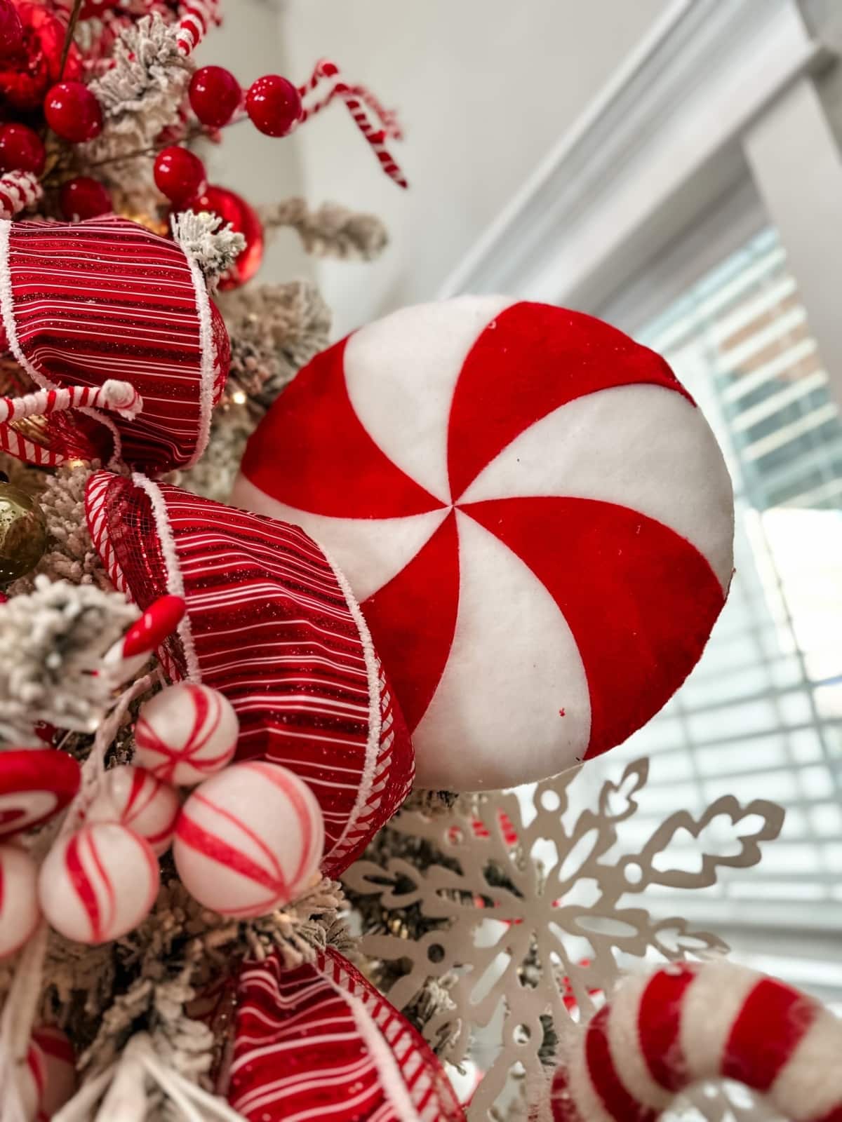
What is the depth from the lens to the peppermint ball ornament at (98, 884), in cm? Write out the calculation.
Opposite edges: (98, 823), (98, 944)
Actual size across the view ≈ 4.5 cm
Size in the image = 944 − 823 = 121 px
Focal length ≈ 820 px
Depth = focal length × actual size ÷ size in the image = 820 × 4.5 ÷ 121 = 30.5 cm
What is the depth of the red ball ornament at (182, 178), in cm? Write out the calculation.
Opposite edges: (178, 145), (178, 210)
Actual size across the view ≈ 4.7 cm
Size in the image = 210 − 145 = 65 px
Depth = focal length × actual size ÷ size in the image = 820 × 4.7 ÷ 65 = 59.3 cm
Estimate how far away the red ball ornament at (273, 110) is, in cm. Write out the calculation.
Opposite edges: (273, 75), (273, 138)
Actual size across the view ≈ 4.3 cm
Size in the image = 138 − 75 = 63 px
Depth = focal length × actual size ÷ size in the image = 820 × 4.3 ÷ 63 = 56.0 cm
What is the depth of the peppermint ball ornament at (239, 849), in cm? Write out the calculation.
Opposite edges: (246, 763), (246, 918)
Actual size across the view ≈ 6.1 cm
Size in the image = 918 − 763 = 155 px
Depth = focal length × actual size ÷ size in the image = 820 × 6.1 ÷ 155 = 32.3 cm
